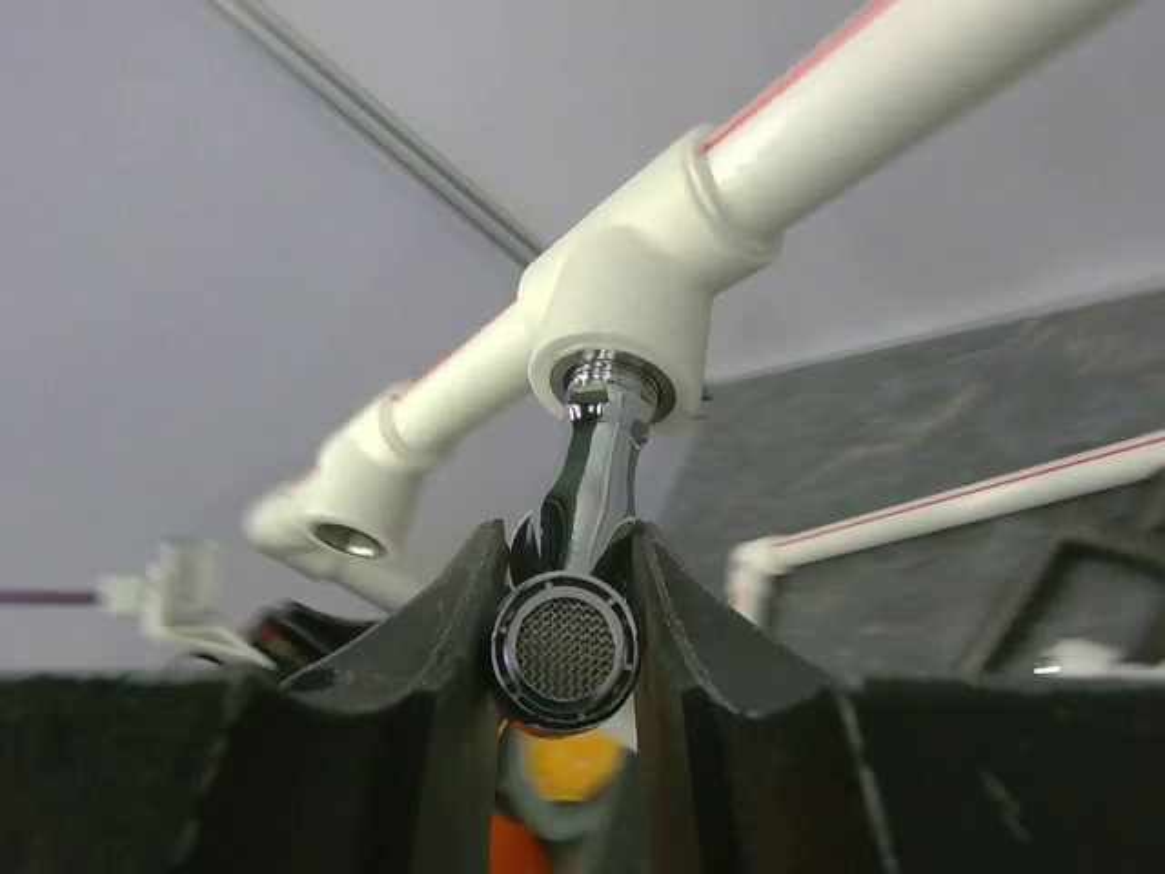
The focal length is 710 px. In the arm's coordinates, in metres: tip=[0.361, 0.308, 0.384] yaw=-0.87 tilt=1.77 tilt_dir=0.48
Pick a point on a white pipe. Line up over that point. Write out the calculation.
White pipe: pixel (907, 64)
Going straight down, the gripper lands: below the image
Error right in the image ≈ 0.102 m
Error up in the image ≈ 0.014 m
Image right, in the arm's axes = (cos(yaw), sin(yaw)) = (cos(-0.87), sin(-0.87)) = (0.645, -0.764)
Image up, in the arm's axes = (-sin(yaw), cos(yaw)) = (0.764, 0.645)
Move = error right * image right + error up * image up = 0.102 * (0.645, -0.764) + 0.014 * (0.764, 0.645) = (0.076, -0.069) m
New position = tip + move = (0.361, 0.308) + (0.076, -0.069) = (0.437, 0.239) m
Distance to move = sqrt(0.076^2 + (-0.069)^2) = 0.103 m
Lined up before moving (within 0.02 m)? 0.103 >= 0.02, so no
